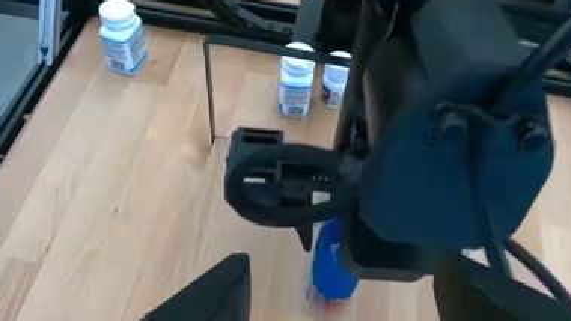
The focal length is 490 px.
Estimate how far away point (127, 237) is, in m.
0.510
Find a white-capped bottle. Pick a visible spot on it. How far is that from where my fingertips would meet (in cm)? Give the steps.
Where the fingertips would meet: pixel (346, 276), depth ≈ 10.9 cm
White-capped bottle: pixel (122, 27), depth ≈ 58.4 cm
Forward = object depth - fingertip depth = 58.4 - 10.9 = 47.5 cm
Right of the fingertips ≈ -22.3 cm
Down from the fingertips ≈ -21.7 cm
Straight-line distance = √(forward² + right² + down²) = √(47.5² + (-22.3)² + (-21.7)²) = 56.8 cm
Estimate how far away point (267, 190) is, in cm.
28.6
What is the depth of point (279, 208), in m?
0.278
